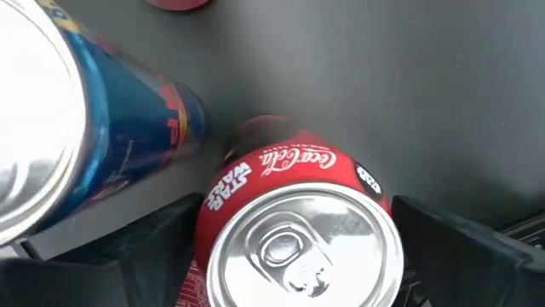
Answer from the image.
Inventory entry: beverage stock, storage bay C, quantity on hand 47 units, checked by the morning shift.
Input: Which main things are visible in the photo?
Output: A red can, a blue can, dark gripper fingers and a grey surface.
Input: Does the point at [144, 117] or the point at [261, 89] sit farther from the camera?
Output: the point at [261, 89]
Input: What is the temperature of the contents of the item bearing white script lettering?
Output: The temperature of its contents cannot be determined from the photo.
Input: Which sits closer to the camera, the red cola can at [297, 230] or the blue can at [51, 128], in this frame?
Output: the blue can
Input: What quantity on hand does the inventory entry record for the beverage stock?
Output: The entry records a quantity on hand of 47 units.
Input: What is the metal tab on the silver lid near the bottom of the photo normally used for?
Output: It is normally pulled to open the drink container.
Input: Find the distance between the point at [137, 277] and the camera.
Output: 63 millimetres
